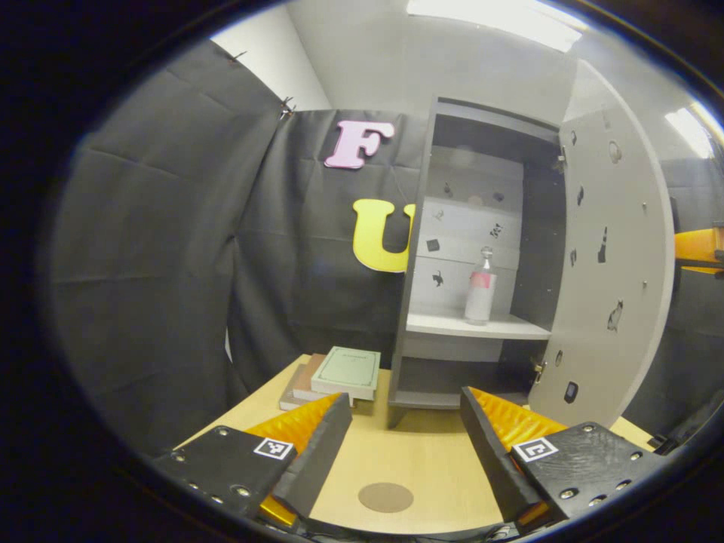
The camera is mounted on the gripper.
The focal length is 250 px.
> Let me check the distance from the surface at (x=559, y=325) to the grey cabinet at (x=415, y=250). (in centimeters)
39.3 centimeters
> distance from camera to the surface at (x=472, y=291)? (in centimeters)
52.9 centimeters
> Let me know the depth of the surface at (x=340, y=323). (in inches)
37.4 inches
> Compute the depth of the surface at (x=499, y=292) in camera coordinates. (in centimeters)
71.0 centimeters
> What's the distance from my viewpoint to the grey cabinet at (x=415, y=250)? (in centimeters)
44.8 centimeters
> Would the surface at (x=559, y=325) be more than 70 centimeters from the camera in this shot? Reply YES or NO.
NO
